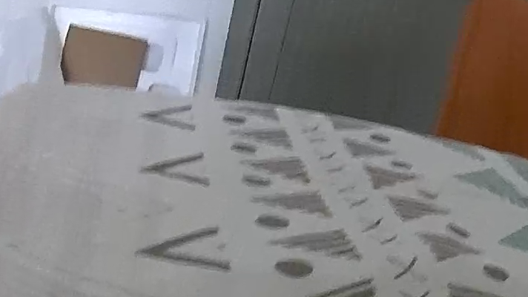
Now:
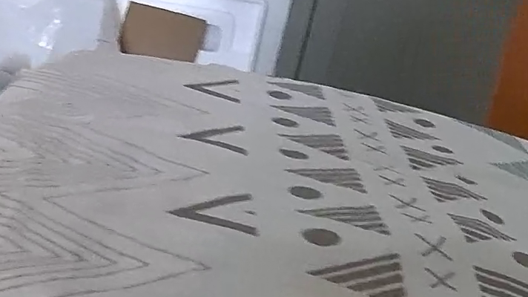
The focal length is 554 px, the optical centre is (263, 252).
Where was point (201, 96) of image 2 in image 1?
[157, 126]
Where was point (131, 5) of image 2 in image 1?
[71, 29]
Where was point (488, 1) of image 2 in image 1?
[428, 6]
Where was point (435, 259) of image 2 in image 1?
[408, 280]
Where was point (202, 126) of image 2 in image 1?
[162, 158]
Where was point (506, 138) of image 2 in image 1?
[463, 147]
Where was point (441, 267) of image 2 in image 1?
[415, 288]
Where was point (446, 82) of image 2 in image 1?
[389, 88]
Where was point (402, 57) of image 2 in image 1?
[344, 66]
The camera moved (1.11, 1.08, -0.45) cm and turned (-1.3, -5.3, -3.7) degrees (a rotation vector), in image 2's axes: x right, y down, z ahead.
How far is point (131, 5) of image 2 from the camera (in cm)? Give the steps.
In image 1: (71, 29)
Lens distortion: too large to triangulate
Depth by eye: about 148.8 cm
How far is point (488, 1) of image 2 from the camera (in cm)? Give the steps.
In image 1: (428, 6)
Lens distortion: too large to triangulate
Depth by eye: about 150.1 cm
